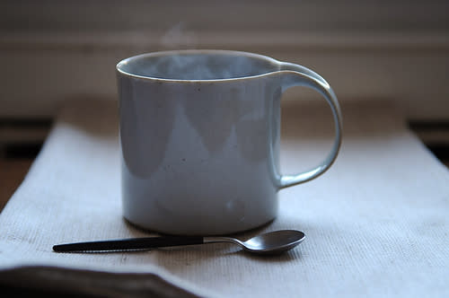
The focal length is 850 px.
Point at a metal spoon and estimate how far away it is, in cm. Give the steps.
Position in the image: (150, 242)
Opposite edges: (53, 246), (304, 237)
Size in pixels = √((304 − 53)² + (246 − 237)²) = 251 px
Actual size ≈ 12.8 cm
Depth = focal length × actual size ÷ size in pixels = 850 × 12.8 ÷ 251 = 43.3 cm
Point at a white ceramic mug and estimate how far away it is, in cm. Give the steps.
Position in the image: (206, 138)
Opposite edges: (124, 205), (302, 66)
Size in pixels = √((302 − 124)² + (205 − 66)²) = 226 px
Actual size ≈ 11.7 cm
Depth = focal length × actual size ÷ size in pixels = 850 × 11.7 ÷ 226 = 44.0 cm
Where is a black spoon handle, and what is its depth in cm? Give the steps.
Position in the image: (130, 243)
Opposite edges: (53, 249), (202, 240)
Size in pixels = √((202 − 53)² + (249 − 240)²) = 149 px
Actual size ≈ 7.6 cm
Depth = focal length × actual size ÷ size in pixels = 850 × 7.6 ÷ 149 = 43.4 cm
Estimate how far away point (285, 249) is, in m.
0.432
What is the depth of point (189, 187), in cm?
43.7
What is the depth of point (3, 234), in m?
0.440
